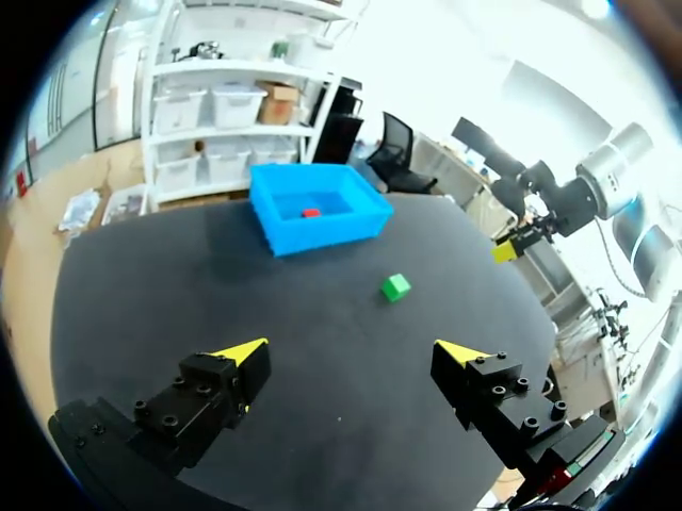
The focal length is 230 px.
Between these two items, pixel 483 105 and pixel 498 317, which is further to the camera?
pixel 483 105

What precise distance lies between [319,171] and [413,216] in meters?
0.290

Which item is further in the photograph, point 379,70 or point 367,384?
point 379,70

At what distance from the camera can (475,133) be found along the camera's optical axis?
2.400 m

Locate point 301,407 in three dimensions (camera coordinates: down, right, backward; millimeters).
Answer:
(161, -54, -204)

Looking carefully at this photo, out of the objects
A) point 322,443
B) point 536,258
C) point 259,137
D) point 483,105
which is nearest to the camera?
point 322,443

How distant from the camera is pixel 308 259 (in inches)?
13.90

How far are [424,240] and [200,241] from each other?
478mm

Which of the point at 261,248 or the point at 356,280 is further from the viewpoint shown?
the point at 356,280

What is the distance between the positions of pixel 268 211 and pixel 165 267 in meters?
0.178

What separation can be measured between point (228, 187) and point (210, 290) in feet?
4.311

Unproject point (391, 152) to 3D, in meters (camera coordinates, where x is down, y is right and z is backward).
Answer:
(-0.854, 0.324, -1.619)

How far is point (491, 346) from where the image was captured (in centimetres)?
37.0

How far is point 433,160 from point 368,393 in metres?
3.138

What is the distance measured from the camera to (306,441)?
0.178 m

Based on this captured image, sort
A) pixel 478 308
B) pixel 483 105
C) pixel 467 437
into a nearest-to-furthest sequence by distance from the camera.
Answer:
pixel 467 437
pixel 478 308
pixel 483 105

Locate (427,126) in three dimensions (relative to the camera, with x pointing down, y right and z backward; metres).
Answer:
(-1.773, 1.016, -2.460)

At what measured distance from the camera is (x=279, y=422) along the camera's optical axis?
184 mm

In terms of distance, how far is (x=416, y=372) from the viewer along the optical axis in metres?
0.283

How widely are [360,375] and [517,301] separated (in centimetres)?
55.0

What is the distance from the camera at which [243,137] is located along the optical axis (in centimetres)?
128.2

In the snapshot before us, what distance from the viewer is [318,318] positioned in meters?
0.289

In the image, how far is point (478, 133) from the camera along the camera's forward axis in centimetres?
236.9
